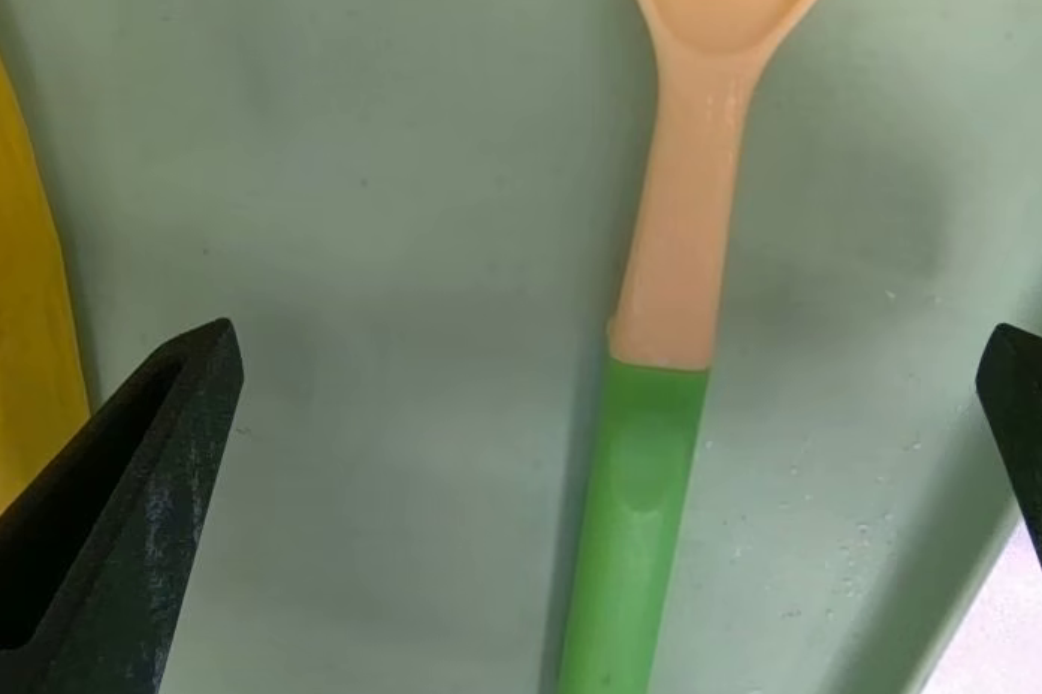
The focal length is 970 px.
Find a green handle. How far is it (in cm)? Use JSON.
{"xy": [651, 398], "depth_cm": 13.3}
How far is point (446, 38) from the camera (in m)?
0.13
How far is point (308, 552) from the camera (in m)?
0.16
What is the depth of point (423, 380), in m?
0.15
